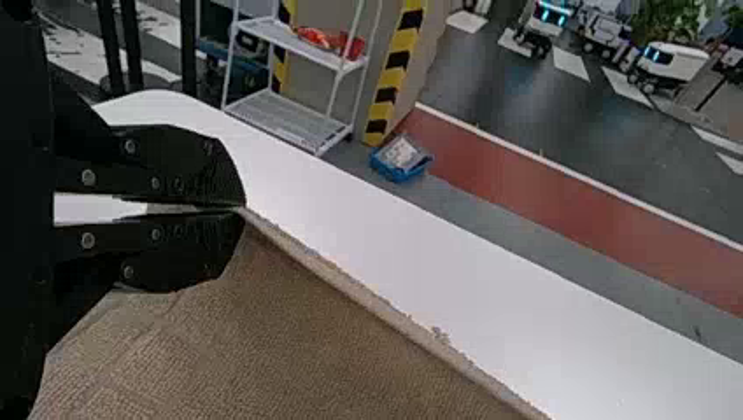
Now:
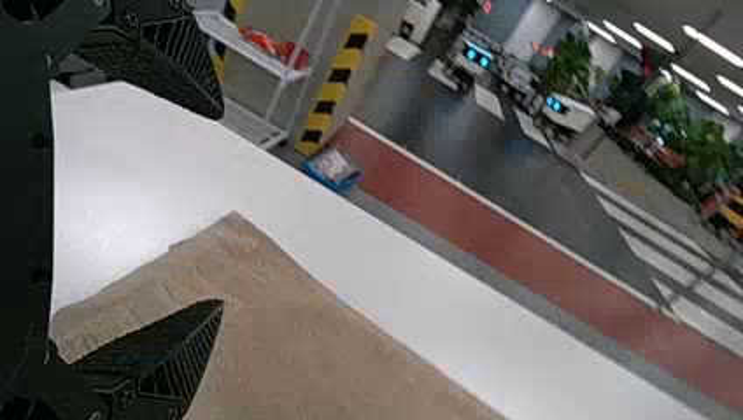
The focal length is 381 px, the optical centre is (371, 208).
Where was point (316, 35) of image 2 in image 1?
[369, 21]
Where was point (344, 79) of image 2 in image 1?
[403, 63]
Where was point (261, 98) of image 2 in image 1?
[321, 96]
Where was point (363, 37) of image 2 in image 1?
[418, 15]
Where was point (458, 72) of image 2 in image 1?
[531, 37]
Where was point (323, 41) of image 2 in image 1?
[376, 25]
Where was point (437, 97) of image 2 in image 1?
[509, 67]
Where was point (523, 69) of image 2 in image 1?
[609, 20]
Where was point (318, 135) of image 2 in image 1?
[382, 125]
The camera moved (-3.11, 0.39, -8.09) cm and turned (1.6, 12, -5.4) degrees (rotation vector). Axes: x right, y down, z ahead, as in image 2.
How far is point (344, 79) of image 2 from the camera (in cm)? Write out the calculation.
Same point in image 1: (403, 63)
Lens distortion: small
With the camera's turn undone = (403, 63) rotated by (-1.6, -12, 5.4) degrees = (336, 75)
Disparity in x = 336 - 344 = -8 px, too small to triangulate
Depth ≈ 197.0 cm
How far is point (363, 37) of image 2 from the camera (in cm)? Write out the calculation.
Same point in image 1: (418, 15)
Lens distortion: small
With the camera's turn undone = (418, 15) rotated by (-1.6, -12, 5.4) degrees = (355, 31)
Disparity in x = 355 - 363 = -8 px, too small to triangulate
Depth ≈ 184.7 cm
